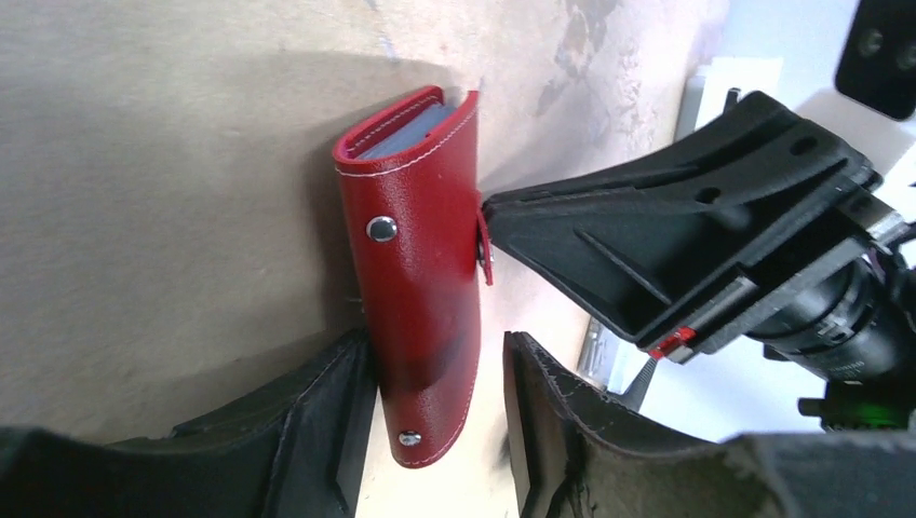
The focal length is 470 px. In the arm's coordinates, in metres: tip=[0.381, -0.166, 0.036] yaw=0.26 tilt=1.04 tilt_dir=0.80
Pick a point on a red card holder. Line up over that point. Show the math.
Red card holder: at (412, 196)
Going straight down, the gripper lands at: (440, 339)
Error right in the picture: about -0.018 m
Error up in the picture: about 0.050 m
Picture right, in the arm's axes = (cos(yaw), sin(yaw)) = (cos(0.26), sin(0.26)) = (0.966, 0.257)
Picture up, in the arm's axes = (-sin(yaw), cos(yaw)) = (-0.257, 0.966)
Move = error right * picture right + error up * picture up = -0.018 * (0.966, 0.257) + 0.050 * (-0.257, 0.966) = (-0.030, 0.044) m
Target = tip + move = (0.381, -0.166) + (-0.030, 0.044) = (0.351, -0.122) m
Distance to move = sqrt((-0.030)^2 + 0.044^2) = 0.053 m
Already lined up (within 0.02 m)? 0.053 >= 0.02, so no
